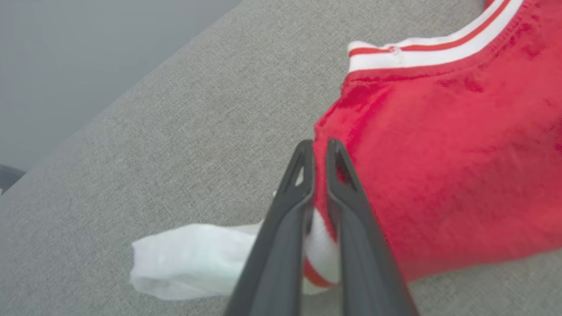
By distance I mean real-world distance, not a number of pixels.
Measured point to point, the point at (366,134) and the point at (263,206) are 11 cm apart.
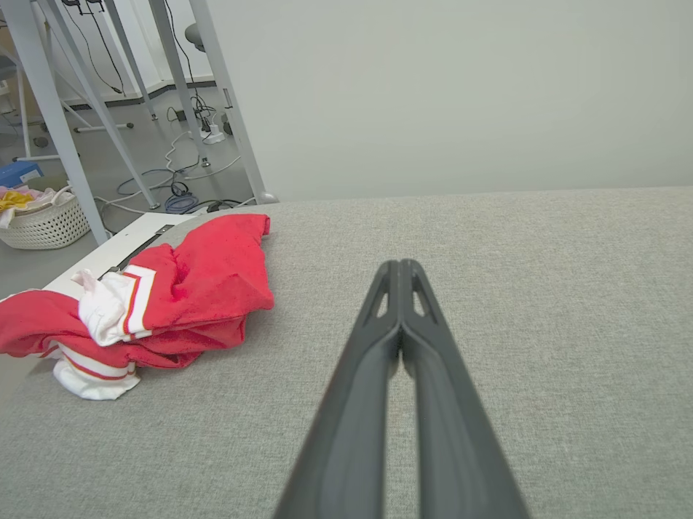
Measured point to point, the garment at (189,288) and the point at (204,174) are 143 cm apart.
